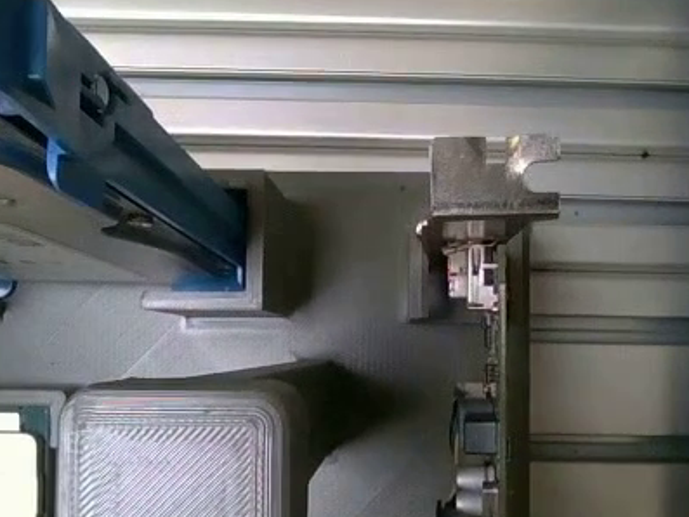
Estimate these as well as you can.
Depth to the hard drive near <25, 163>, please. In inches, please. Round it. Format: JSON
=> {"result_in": 4}
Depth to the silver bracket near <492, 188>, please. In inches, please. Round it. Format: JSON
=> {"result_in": 4}
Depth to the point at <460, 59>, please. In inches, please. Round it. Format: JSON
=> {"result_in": 9}
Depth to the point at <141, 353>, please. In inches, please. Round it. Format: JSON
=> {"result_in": 9}
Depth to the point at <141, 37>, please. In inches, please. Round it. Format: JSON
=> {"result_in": 10}
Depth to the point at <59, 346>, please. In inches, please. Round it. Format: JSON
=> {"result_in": 9}
